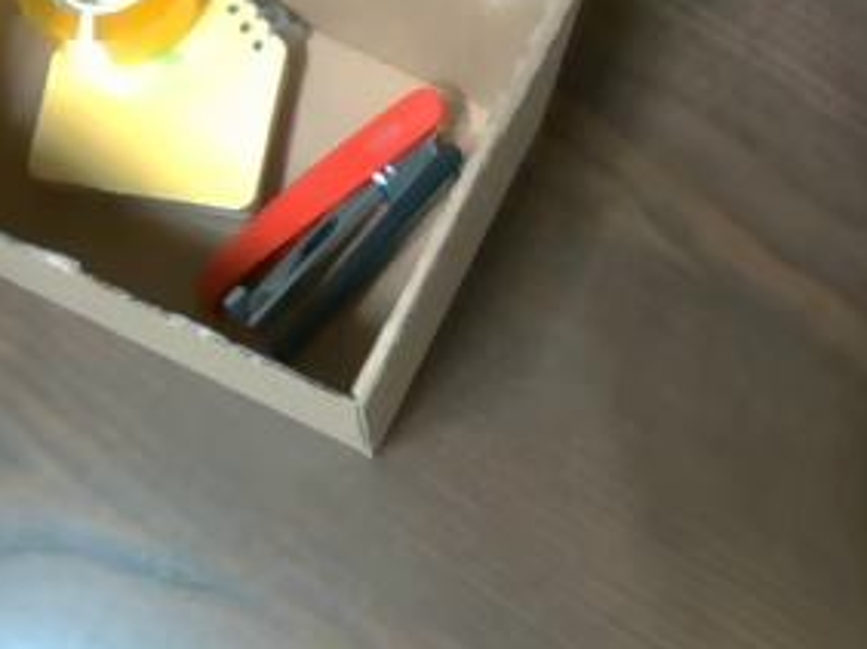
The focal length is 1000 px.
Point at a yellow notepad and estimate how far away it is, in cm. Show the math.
Position in the image: (152, 130)
Endpoints: (49, 66), (279, 108)
Apparent size = √((279 - 49)² + (108 - 66)²) = 234 px
Actual size ≈ 8.0 cm
Depth = focal length · actual size / apparent size = 1000 · 8.0 / 234 = 34.2 cm
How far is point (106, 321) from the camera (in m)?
0.324
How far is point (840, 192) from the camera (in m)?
0.356
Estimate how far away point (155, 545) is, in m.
0.334
